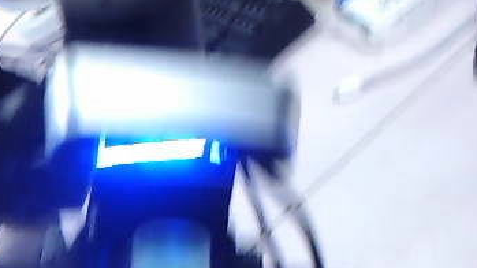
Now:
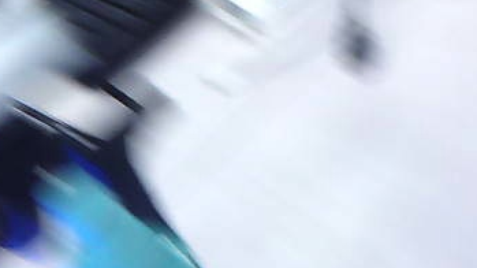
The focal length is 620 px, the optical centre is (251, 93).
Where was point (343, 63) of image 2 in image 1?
[467, 74]
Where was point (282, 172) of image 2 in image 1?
[414, 182]
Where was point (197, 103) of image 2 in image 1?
[322, 115]
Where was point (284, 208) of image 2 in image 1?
[419, 216]
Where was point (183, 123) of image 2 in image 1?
[310, 134]
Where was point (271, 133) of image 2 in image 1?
[400, 144]
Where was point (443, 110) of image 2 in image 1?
out of view
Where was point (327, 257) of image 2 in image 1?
[467, 264]
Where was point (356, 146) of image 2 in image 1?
out of view
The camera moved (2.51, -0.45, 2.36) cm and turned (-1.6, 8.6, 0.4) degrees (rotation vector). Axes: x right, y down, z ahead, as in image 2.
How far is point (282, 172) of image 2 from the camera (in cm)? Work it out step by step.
In image 1: (414, 182)
Lens distortion: small
With the camera's turn undone = (414, 182) rotated by (1.6, -8.6, -0.4) degrees = (318, 161)
Parallax in x = 318 - 282 = 36 px
Pixels from centre = 318 - 251 = 67 px
Depth = (focal length * move right - pixels from centre * move ahead) / parallax = (620 * 2.51 - 67 * 2.36) / 36 = (1556.2 - 158.12) / 36 = 1398.08 / 36 = 38.8 cm
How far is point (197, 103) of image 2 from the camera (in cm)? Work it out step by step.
In image 1: (322, 115)
Lens distortion: small
With the camera's turn undone = (322, 115) rotated by (1.6, -8.6, -0.4) degrees = (229, 97)
Parallax in x = 229 - 197 = 32 px
Pixels from centre = 229 - 251 = -22 px
Depth = (focal length * move right - pixels from centre * move ahead) / parallax = (620 * 2.51 - (-22) * 2.36) / 32 = (1556.2 - (-51.92)) / 32 = 1608.12 / 32 = 50.3 cm
